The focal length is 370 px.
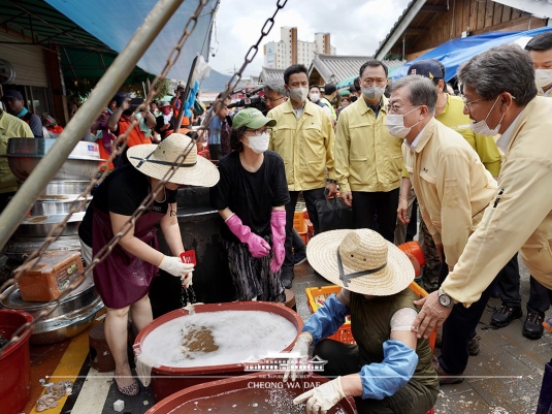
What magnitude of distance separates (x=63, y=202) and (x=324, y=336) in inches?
120

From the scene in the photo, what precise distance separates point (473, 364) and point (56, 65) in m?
10.6

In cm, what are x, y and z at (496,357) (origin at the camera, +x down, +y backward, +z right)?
(117, -283, 172)

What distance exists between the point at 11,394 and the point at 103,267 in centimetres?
90

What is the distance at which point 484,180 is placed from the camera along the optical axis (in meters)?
2.44

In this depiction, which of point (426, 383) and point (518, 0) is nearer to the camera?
point (426, 383)

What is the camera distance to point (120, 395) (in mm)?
2617

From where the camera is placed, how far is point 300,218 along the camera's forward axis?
5153 mm

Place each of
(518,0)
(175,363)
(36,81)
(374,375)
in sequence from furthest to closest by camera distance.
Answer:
(36,81) → (518,0) → (175,363) → (374,375)

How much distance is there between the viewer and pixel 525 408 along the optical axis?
7.66 ft

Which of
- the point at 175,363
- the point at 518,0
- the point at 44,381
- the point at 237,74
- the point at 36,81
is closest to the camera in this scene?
the point at 237,74

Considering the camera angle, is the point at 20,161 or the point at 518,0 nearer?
the point at 20,161

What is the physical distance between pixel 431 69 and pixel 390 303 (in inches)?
92.2

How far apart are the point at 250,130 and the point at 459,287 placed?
1.87 meters

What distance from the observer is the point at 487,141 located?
3.24 m

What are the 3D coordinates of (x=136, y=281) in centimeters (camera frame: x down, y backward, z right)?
(51, -258, -96)

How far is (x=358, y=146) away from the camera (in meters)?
3.86

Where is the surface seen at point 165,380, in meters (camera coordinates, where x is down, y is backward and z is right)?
(0.95, -2.05, -0.61)

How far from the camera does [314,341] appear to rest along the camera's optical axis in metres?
2.20

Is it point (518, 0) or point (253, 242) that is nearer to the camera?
point (253, 242)

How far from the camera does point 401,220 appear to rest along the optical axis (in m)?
3.63

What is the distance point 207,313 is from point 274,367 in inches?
35.1

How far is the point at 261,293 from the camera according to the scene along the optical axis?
3195 millimetres
